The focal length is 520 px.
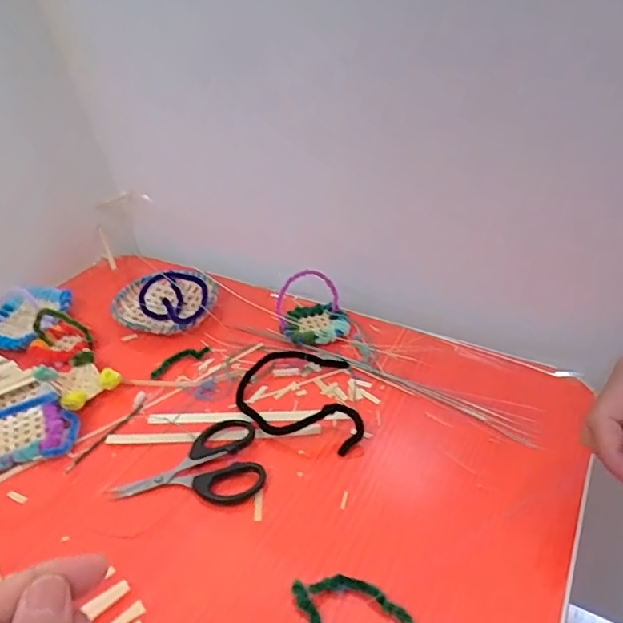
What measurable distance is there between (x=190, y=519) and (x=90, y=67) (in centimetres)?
49.1

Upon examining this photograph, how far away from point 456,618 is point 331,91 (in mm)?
346

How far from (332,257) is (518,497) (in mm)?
318

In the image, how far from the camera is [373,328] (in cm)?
53.2

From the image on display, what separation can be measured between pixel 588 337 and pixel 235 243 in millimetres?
419

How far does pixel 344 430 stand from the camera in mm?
425

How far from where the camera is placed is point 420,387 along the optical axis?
457mm

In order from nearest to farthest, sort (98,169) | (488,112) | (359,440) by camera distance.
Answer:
(488,112), (359,440), (98,169)

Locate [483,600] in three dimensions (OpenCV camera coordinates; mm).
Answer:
(101, 170, 308)

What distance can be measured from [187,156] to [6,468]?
0.365 metres

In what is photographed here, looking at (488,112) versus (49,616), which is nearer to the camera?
(49,616)

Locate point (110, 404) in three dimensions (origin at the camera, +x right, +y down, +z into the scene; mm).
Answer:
(-181, 84, 471)

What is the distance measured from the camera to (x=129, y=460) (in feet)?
1.347

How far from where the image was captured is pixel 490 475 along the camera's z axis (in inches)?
15.01

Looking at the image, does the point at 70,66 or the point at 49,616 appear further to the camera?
the point at 70,66

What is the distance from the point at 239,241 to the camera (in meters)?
0.657

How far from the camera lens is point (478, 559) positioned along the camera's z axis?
329mm

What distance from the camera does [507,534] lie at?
1.125 ft

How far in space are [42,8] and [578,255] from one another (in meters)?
0.594

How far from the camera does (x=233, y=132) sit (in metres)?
0.519

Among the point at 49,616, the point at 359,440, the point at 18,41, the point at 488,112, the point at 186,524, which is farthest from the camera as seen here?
the point at 18,41

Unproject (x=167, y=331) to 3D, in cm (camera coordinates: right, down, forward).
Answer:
(-14.9, 2.0, 54.3)

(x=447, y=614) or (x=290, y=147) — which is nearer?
(x=447, y=614)
